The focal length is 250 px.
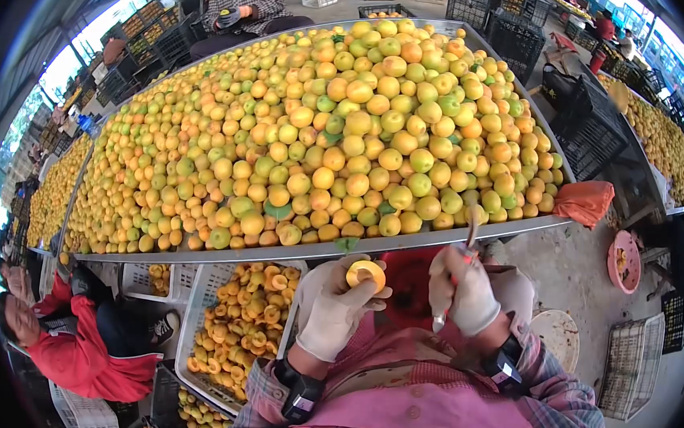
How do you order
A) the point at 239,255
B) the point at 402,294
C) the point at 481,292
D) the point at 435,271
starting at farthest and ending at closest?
the point at 402,294, the point at 239,255, the point at 435,271, the point at 481,292

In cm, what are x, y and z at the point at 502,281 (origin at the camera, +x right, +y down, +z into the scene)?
(32.4, 13.7, 41.0)

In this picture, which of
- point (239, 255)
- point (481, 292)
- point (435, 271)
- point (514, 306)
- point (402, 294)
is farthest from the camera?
point (402, 294)

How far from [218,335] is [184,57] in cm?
210.3

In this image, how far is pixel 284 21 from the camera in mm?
1019

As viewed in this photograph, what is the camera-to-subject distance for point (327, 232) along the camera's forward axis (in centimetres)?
49.8

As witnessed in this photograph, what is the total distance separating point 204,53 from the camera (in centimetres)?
104.2

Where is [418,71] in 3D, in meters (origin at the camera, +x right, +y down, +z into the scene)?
(0.160, -0.308, 0.449)

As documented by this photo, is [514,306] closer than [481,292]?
No

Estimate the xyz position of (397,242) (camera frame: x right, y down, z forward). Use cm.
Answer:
(10.2, 5.2, 45.0)

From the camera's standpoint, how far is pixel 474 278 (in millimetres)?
255

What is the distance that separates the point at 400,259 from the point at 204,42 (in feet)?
5.150

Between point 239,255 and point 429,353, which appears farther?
point 239,255

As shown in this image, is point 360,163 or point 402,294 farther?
point 402,294

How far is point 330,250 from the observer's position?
17.68 inches

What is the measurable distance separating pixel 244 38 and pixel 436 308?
1.631 meters

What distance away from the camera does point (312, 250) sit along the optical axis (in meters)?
0.451

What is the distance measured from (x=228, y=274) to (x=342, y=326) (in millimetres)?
670

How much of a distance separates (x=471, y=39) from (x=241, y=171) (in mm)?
1078

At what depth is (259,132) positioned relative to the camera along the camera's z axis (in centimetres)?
56.4

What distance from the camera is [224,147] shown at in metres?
0.635

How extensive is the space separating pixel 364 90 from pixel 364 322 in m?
0.451

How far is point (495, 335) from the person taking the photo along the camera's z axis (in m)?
0.243
